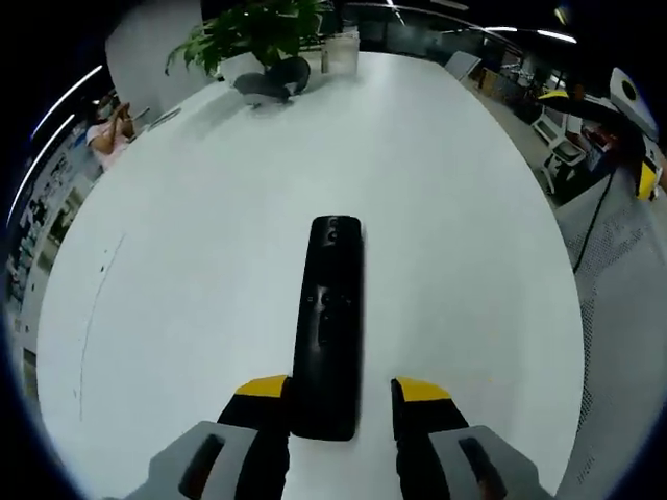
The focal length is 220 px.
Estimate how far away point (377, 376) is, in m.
0.130
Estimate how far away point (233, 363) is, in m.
0.132
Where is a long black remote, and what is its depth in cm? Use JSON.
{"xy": [323, 390], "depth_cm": 10.5}
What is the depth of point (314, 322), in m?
0.132
